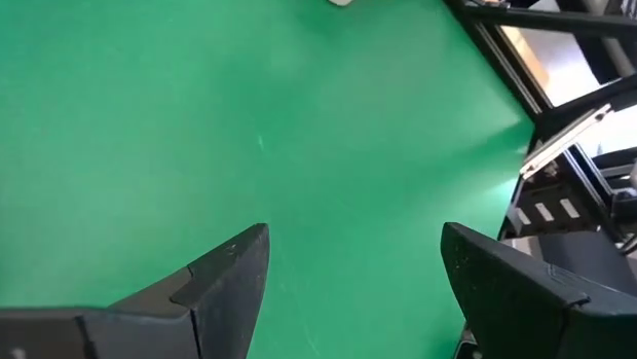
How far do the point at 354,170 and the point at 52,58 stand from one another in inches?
9.75

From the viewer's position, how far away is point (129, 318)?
43 millimetres

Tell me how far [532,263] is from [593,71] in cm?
92.1

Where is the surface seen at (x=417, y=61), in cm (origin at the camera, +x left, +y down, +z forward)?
(-12.9, -15.3, 43.1)

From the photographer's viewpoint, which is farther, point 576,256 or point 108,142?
point 576,256

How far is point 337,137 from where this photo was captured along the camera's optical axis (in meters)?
0.328

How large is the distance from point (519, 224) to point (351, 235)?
294mm

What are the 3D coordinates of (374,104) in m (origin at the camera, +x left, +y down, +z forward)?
(-0.062, -0.083, 0.368)

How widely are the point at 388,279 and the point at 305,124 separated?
16.6 cm

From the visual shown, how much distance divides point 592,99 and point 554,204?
0.205m

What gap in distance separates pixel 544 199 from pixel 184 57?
0.646m

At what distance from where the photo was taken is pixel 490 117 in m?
0.489

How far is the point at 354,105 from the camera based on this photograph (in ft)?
1.155

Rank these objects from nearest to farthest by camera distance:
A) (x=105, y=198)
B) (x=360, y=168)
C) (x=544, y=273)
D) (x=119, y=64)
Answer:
(x=544, y=273) < (x=105, y=198) < (x=119, y=64) < (x=360, y=168)

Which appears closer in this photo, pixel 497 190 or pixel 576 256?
pixel 497 190

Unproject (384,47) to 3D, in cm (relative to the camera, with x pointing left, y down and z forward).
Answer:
(-8.0, -15.9, 40.3)

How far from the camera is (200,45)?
27.8cm

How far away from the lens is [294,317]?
25.8 centimetres

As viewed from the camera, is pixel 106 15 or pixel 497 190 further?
pixel 497 190

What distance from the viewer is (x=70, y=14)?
9.18 inches

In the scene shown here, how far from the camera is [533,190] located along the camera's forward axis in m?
0.617

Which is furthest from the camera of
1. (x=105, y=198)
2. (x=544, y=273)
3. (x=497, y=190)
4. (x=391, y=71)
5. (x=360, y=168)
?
(x=497, y=190)

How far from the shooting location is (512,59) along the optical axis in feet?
1.776
